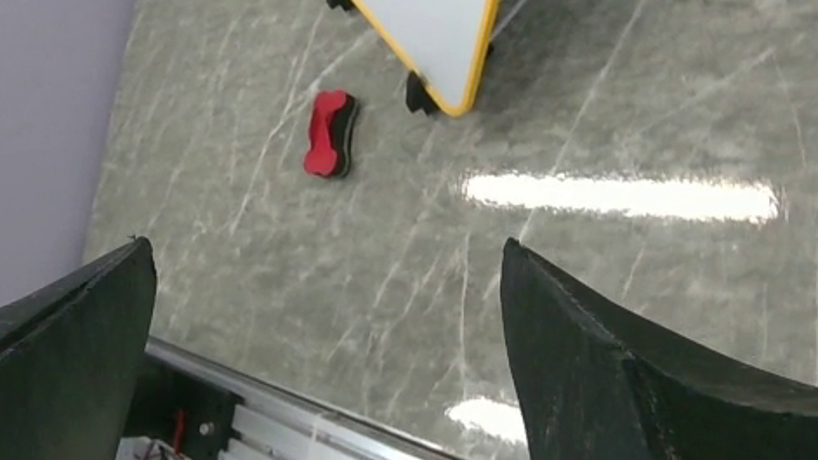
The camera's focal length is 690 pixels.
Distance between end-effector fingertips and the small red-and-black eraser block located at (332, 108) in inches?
16.7 in from the fingertips.
